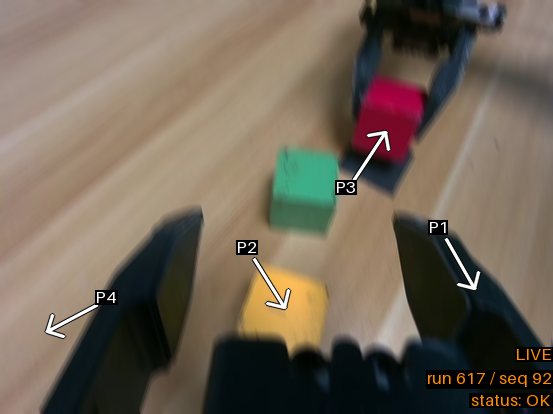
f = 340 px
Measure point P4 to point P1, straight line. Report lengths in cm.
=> 21.0 centimeters
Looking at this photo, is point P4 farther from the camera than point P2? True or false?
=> true
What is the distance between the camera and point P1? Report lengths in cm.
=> 7.8 centimeters
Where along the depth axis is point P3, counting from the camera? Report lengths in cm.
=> 23.3 centimeters
